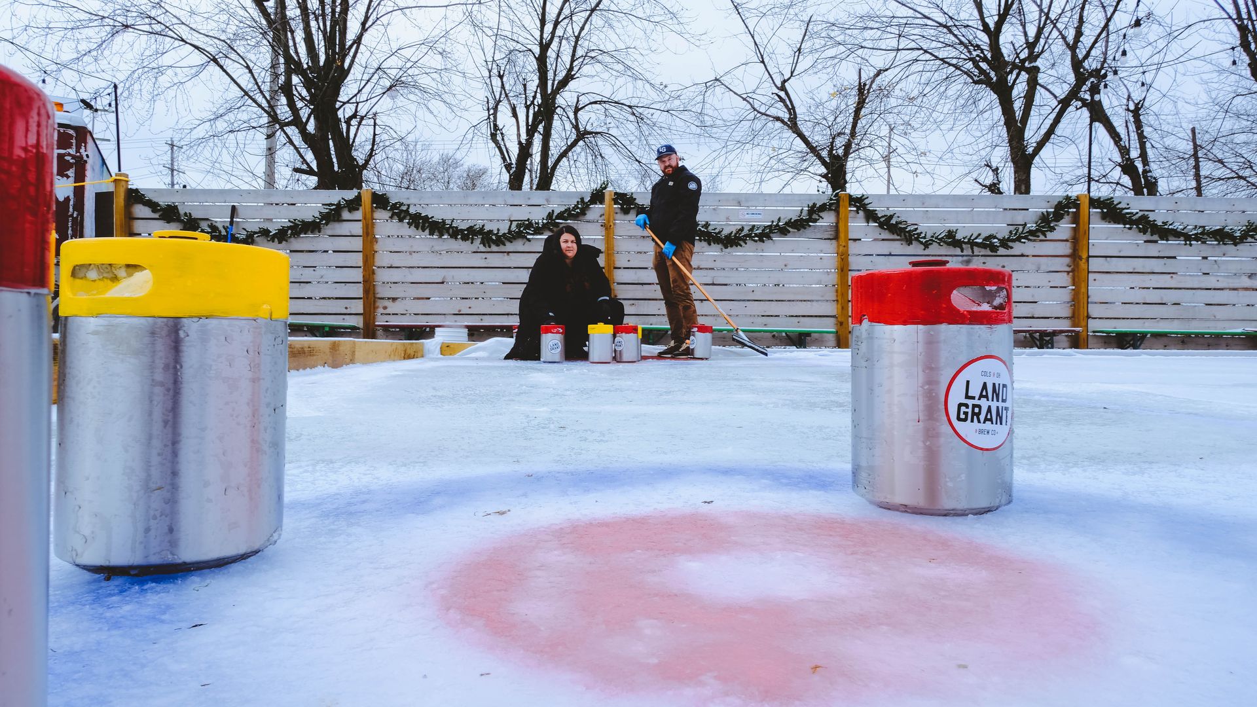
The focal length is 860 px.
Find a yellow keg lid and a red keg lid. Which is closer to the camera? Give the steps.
Yellow keg lid: at (173, 278), depth ≈ 101.0 cm
Red keg lid: at (933, 296), depth ≈ 131.3 cm
Depths: 101.0 < 131.3
Closer: yellow keg lid
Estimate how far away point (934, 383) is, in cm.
130.8
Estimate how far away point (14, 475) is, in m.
0.584
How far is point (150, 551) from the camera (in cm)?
101.2
